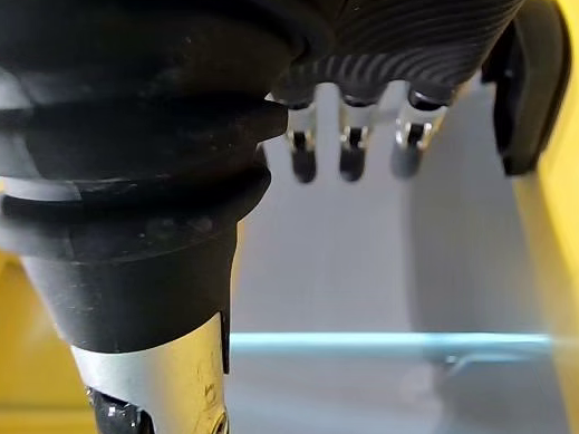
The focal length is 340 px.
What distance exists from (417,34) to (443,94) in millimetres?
42

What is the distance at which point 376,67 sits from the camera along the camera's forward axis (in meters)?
0.098

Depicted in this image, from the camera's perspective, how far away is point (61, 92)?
4.7 cm

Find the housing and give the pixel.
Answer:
(528, 74)

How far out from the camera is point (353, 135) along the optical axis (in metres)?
0.178

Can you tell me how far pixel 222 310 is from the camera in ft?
0.285

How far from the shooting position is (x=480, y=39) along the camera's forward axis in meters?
0.087

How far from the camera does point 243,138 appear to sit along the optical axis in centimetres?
6.4

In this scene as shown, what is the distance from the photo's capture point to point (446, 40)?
8.7 cm

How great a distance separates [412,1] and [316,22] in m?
0.028

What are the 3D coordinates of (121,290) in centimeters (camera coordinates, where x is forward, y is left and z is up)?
(7.0, 3.4, -1.5)

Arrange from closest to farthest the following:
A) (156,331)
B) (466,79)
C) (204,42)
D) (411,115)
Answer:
(204,42) → (156,331) → (466,79) → (411,115)

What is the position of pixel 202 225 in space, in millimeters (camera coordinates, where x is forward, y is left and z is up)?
(65, 16, -2)

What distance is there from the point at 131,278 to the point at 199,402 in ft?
0.146

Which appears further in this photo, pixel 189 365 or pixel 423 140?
pixel 423 140

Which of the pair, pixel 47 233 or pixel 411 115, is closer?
pixel 47 233

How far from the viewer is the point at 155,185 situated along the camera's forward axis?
61 mm

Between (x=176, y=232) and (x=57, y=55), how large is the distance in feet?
0.102
